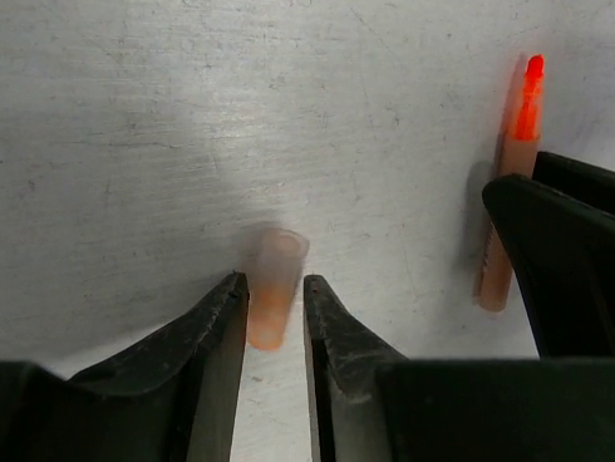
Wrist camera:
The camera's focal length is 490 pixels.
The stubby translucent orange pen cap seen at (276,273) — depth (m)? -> Around 0.153 m.
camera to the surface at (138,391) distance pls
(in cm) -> About 6.0 cm from the camera.
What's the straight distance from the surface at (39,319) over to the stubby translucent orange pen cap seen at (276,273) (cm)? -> Around 6.7 cm.
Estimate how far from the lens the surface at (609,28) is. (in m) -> 0.168 m or so.
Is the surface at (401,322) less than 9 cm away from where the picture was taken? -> no
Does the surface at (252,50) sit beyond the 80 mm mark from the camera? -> yes
